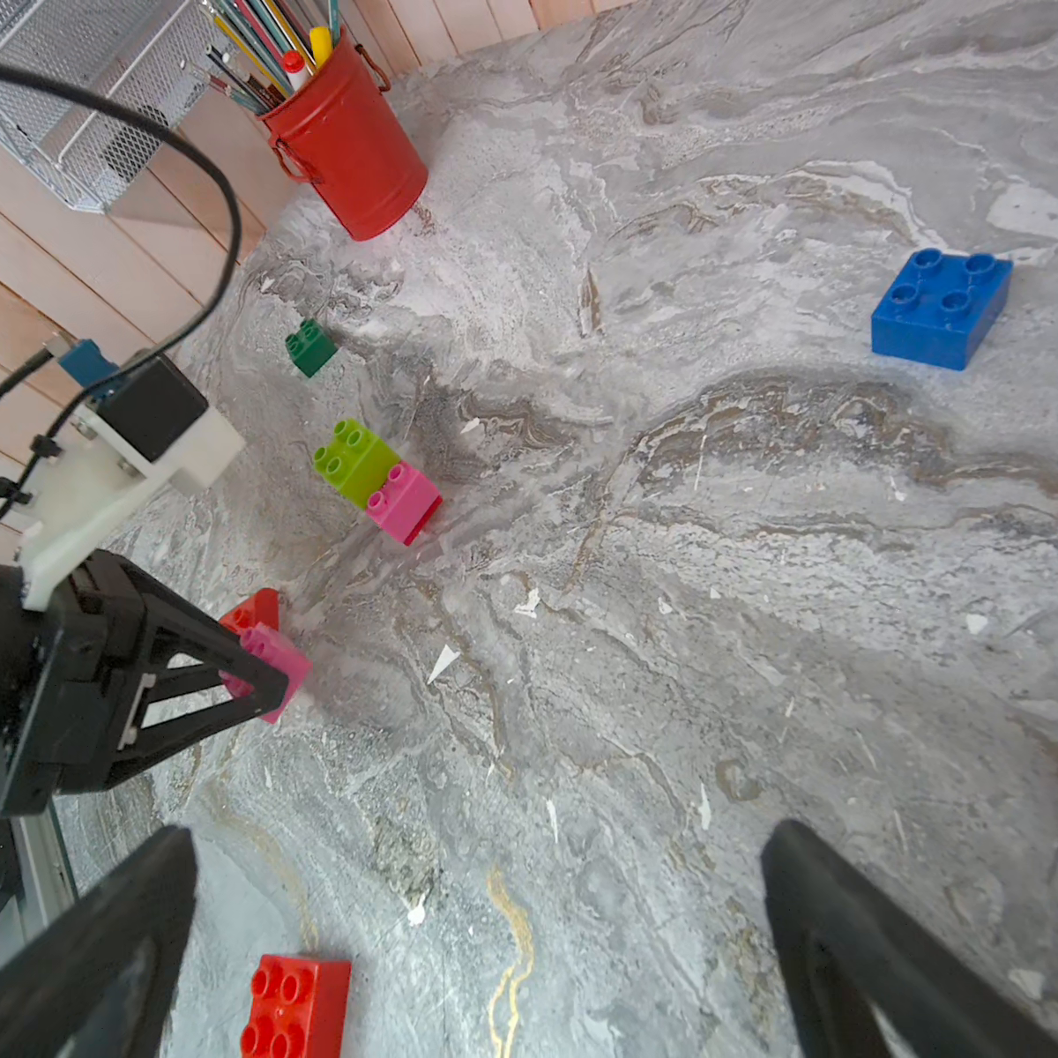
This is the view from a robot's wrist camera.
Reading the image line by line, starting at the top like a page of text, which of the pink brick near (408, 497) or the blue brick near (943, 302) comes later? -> the pink brick
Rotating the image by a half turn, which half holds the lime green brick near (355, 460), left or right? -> right
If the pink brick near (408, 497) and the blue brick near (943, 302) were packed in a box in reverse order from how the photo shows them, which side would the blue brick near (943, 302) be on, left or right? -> left
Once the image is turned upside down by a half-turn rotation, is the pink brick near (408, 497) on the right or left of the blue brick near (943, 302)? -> right
